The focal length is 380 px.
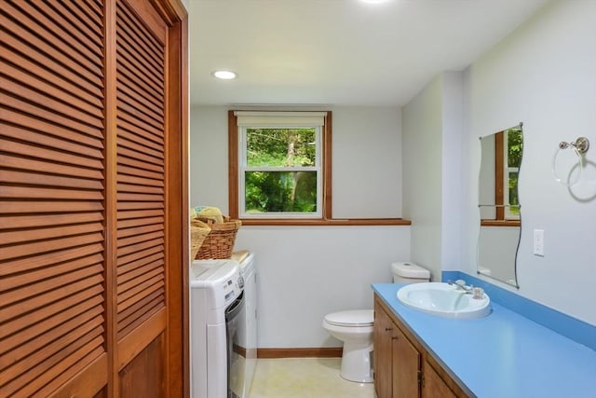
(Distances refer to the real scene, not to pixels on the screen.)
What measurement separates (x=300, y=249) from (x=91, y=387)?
95.9 inches

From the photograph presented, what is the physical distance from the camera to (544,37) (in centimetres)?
167

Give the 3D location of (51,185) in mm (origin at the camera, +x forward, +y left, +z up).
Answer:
(765, 499, 26)

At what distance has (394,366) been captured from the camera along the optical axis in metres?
2.02

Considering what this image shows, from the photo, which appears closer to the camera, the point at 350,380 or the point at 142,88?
the point at 142,88

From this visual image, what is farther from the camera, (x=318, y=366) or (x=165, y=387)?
(x=318, y=366)

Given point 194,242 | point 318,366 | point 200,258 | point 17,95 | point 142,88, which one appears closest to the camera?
point 17,95

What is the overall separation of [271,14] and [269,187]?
1933 millimetres

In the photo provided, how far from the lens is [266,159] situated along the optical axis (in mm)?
3539

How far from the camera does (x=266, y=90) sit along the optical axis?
2947mm

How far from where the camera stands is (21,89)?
0.68 m

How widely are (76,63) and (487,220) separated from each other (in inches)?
82.6

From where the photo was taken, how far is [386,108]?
349cm

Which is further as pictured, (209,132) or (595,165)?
(209,132)

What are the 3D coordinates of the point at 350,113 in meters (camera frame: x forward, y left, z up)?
(3.47, -0.48, 0.79)

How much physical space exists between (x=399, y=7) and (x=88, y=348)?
173cm

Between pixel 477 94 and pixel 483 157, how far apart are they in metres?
0.40

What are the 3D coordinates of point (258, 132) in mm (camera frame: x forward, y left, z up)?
(3543, 372, 621)

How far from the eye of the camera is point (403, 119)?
11.3 feet

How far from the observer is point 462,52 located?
85.9 inches

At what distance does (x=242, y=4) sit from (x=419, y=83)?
157 cm

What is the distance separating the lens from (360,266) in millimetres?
3305

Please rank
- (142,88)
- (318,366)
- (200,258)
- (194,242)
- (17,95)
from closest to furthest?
(17,95)
(142,88)
(194,242)
(200,258)
(318,366)
